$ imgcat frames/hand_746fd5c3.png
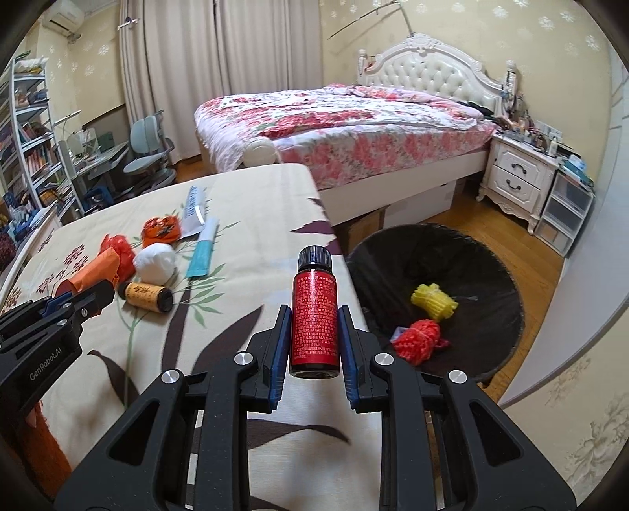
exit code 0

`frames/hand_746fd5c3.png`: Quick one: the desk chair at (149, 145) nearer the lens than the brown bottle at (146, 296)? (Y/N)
N
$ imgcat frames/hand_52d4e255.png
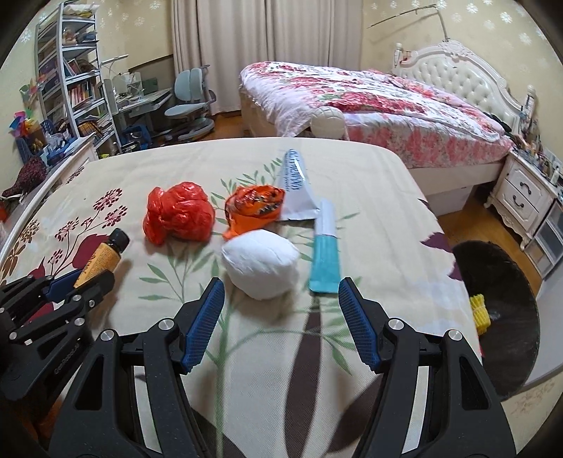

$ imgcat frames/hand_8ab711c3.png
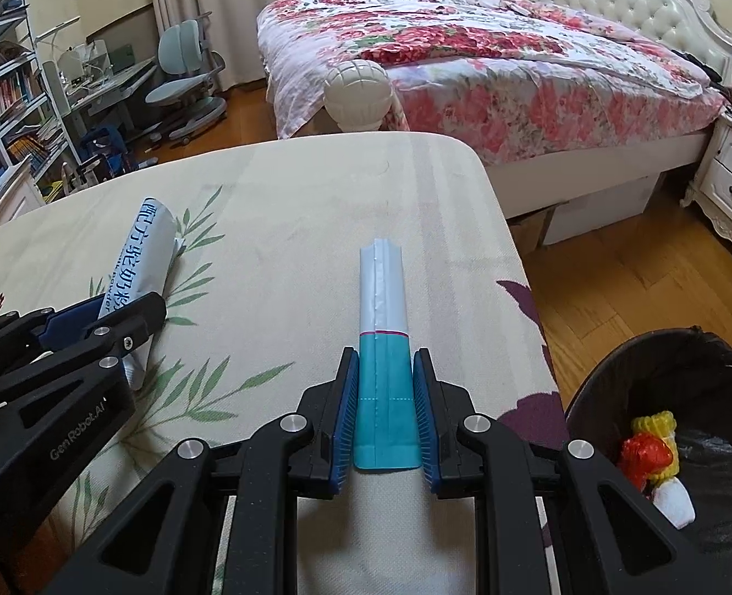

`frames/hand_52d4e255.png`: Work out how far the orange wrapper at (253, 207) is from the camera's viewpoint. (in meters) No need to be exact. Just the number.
0.17
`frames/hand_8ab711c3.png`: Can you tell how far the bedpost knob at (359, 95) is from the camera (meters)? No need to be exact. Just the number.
0.38
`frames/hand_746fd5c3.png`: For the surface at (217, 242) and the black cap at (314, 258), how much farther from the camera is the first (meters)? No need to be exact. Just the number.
0.13
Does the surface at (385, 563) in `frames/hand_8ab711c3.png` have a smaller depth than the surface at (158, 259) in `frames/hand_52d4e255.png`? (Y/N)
Y
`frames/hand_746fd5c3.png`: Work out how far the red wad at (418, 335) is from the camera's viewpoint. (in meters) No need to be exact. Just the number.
0.30
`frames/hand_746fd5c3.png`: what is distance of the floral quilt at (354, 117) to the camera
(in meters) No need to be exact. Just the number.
0.81
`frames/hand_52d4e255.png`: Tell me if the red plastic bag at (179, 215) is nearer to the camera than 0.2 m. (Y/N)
Y
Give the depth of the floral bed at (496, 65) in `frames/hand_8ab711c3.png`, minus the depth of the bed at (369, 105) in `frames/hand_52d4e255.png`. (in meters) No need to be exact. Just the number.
-0.12
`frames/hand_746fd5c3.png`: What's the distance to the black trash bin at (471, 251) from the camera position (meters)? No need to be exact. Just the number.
0.35
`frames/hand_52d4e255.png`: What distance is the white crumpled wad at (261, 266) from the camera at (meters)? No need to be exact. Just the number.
0.13
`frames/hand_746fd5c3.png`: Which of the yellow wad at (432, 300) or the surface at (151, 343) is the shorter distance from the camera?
surface at (151, 343)
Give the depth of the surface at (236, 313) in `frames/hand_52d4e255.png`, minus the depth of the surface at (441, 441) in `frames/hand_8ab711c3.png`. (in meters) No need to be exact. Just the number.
0.06
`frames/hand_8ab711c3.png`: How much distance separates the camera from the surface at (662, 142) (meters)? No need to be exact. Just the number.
0.71
